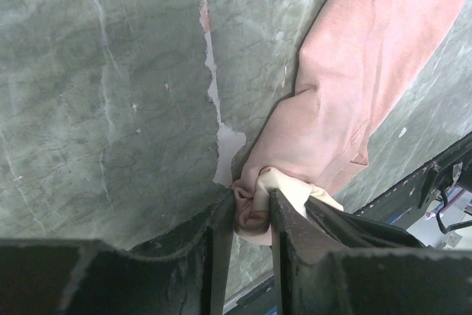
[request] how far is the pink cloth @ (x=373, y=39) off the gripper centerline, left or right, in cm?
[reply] 6.5 cm right.
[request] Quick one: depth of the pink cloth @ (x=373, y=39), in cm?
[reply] 14.9 cm.
